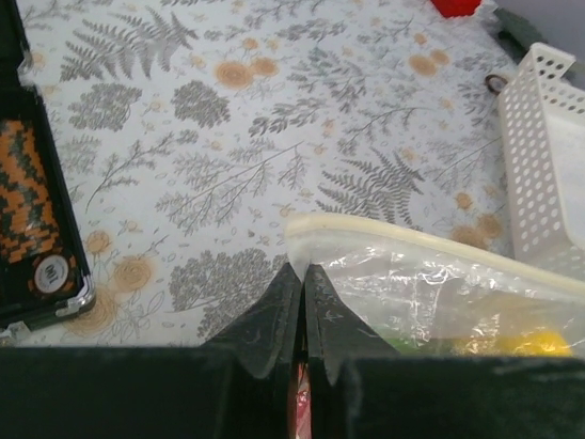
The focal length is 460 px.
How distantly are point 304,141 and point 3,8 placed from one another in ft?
0.934

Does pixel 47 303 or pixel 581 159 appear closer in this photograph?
pixel 47 303

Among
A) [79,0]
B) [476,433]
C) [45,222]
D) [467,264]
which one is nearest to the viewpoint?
[476,433]

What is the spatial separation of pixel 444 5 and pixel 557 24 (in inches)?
7.79

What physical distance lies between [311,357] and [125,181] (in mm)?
370

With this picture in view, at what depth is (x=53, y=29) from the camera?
0.473 metres

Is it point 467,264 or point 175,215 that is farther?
point 175,215

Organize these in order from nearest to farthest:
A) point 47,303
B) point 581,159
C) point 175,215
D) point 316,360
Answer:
point 316,360
point 47,303
point 175,215
point 581,159

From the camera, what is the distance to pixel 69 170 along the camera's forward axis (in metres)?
0.403

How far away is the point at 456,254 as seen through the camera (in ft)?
0.584

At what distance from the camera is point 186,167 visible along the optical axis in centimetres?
43.4

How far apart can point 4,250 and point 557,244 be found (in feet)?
1.494

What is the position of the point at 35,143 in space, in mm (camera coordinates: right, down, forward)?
(-205, -61, 373)

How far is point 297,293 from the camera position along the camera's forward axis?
4.57 inches

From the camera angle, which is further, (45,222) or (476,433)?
(45,222)

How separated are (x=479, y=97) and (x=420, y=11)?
0.555ft

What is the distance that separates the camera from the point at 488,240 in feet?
1.602

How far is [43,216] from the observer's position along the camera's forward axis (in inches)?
13.25

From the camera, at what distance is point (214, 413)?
0.035 metres

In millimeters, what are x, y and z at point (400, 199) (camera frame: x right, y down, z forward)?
(116, -21, 484)

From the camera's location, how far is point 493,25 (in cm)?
70.6

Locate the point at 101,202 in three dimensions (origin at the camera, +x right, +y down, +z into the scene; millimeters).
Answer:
(-162, -14, 396)

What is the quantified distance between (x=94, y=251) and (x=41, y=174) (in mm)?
71
